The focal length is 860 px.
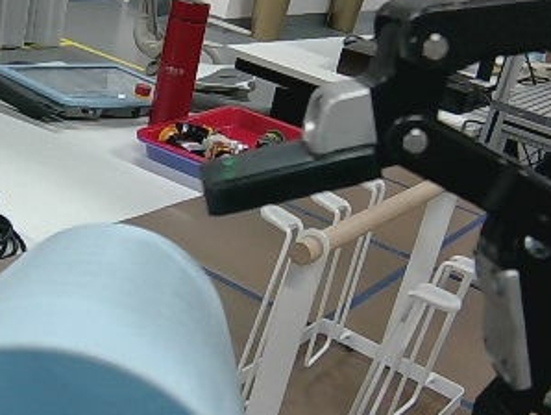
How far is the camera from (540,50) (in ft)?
0.589

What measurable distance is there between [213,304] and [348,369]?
531 millimetres

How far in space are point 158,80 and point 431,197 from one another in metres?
0.857

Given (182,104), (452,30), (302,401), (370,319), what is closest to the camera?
(452,30)

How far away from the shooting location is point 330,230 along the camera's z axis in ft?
1.603

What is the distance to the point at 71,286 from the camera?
6.03 inches

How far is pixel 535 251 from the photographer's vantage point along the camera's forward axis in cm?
19.1

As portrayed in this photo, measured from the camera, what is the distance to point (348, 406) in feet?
2.154

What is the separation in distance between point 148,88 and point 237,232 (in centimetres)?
65.4

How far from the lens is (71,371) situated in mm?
197

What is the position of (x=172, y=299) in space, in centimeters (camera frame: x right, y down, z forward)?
(-2.0, 1.8, 16.8)

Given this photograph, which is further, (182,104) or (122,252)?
(182,104)

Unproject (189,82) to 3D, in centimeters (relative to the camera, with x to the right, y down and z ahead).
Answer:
(-14.0, -20.3, 138.4)

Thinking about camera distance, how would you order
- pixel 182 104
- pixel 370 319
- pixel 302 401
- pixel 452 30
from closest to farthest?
pixel 452 30
pixel 302 401
pixel 370 319
pixel 182 104

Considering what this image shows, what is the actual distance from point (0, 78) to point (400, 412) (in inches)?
38.10

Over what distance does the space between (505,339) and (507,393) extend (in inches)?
0.62

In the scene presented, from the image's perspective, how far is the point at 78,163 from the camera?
3.944 feet

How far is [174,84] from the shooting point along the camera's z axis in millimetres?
1374

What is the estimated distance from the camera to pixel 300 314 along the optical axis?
48.5cm

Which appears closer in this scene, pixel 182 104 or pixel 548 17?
pixel 548 17

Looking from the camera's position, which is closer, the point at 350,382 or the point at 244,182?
the point at 244,182

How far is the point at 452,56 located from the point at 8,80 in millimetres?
1300

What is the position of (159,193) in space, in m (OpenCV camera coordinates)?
(-0.159, -0.019, 1.167)
